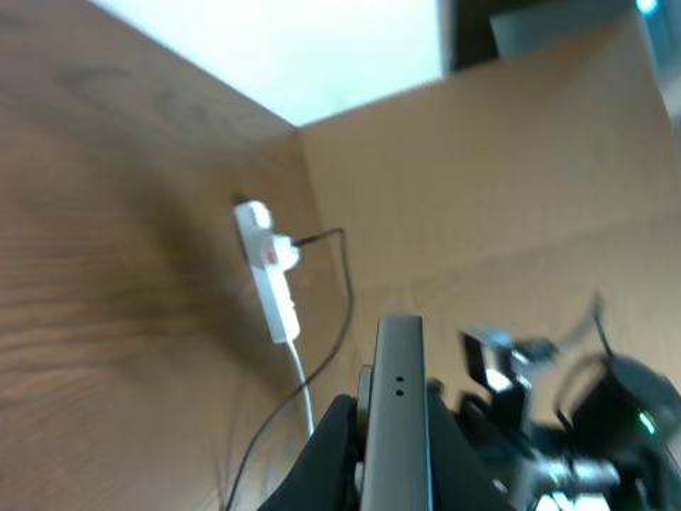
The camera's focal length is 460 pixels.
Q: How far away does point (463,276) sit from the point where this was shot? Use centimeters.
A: 100.7
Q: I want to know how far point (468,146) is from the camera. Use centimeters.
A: 97.7
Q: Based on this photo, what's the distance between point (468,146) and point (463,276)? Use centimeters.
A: 28.3
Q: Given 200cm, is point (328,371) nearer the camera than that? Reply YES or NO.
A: YES
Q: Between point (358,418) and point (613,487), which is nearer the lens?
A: point (358,418)
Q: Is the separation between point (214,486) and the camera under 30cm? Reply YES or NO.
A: NO
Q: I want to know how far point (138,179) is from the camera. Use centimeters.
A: 49.0
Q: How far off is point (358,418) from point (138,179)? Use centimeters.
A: 46.7
